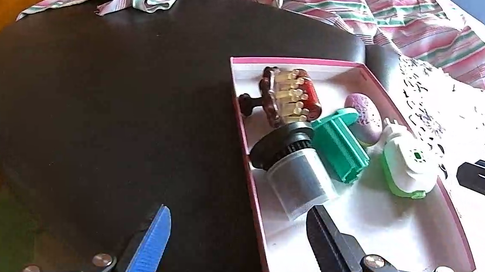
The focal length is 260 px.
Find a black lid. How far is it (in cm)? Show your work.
Position in the image: (290, 138)
Edge pixels: (250, 160), (312, 128)
Span in the image = sqrt((312 - 250)^2 + (160 - 128)^2) = 70 px
Actual span: about 5.6 cm
Distance = focal length * actual span / span in the image = 260 * 5.6 / 70 = 20.8 cm
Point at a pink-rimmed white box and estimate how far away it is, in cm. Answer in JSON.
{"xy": [420, 235], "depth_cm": 19.0}
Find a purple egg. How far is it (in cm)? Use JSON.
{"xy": [367, 128], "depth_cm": 24.3}
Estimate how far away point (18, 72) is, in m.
0.32
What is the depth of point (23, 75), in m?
0.32
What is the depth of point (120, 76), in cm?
31.8
